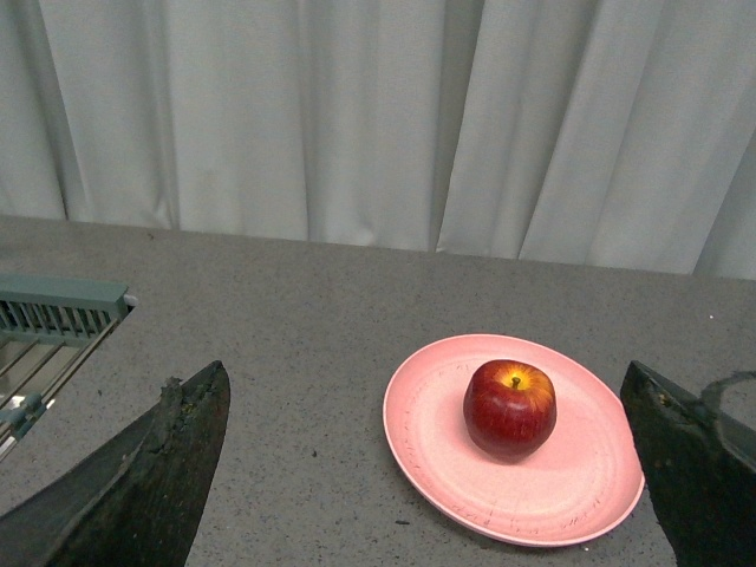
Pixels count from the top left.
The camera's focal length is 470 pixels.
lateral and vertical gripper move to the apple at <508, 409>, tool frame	93 mm to the right, 199 mm down
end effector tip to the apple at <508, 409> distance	293 mm
